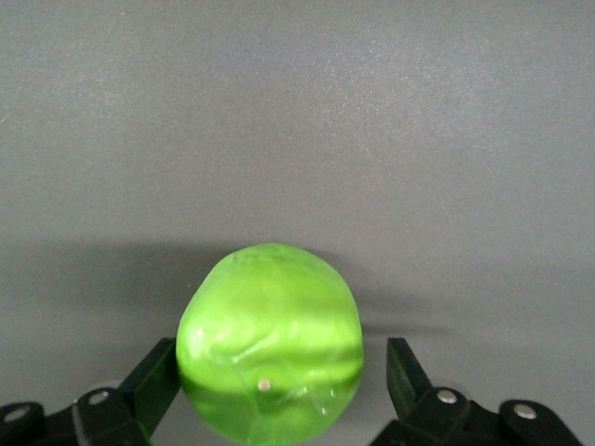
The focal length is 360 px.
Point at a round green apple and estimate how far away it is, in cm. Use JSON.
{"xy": [270, 347], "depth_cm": 11.6}
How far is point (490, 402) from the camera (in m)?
0.198
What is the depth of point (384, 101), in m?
0.180
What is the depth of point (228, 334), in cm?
11.7
